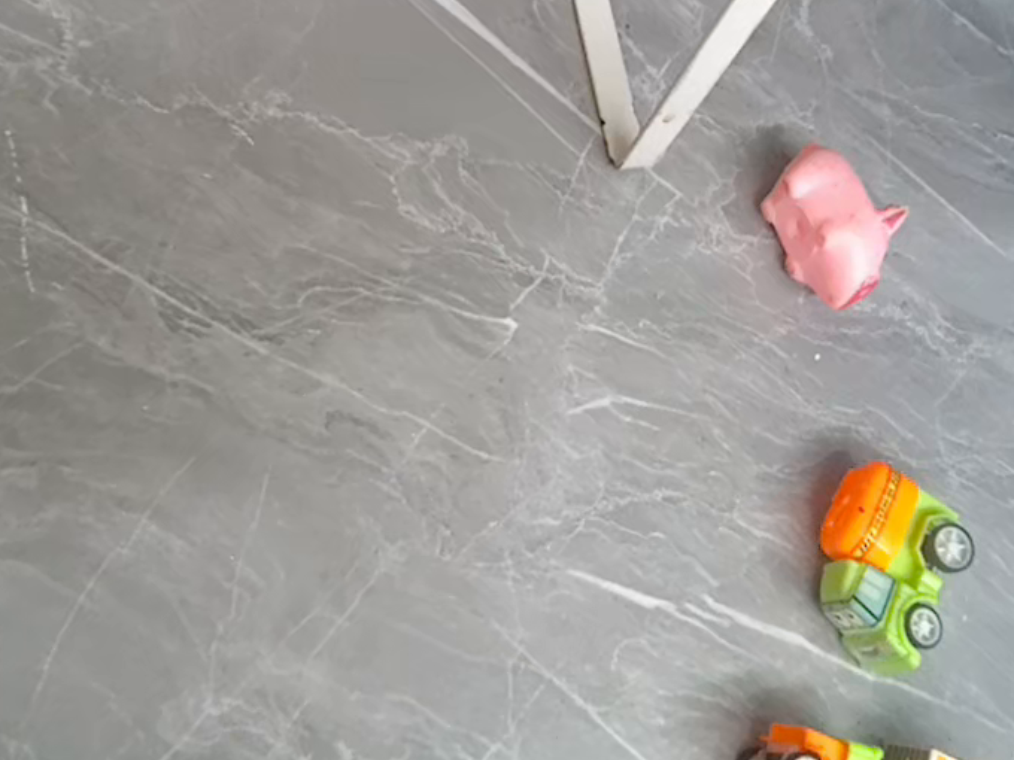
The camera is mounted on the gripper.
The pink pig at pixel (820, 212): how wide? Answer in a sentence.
The true width of the pink pig at pixel (820, 212) is 4.0 cm.
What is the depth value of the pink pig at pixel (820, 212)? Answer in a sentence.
The estimated depth of the pink pig at pixel (820, 212) from the camera is 30.3 cm.
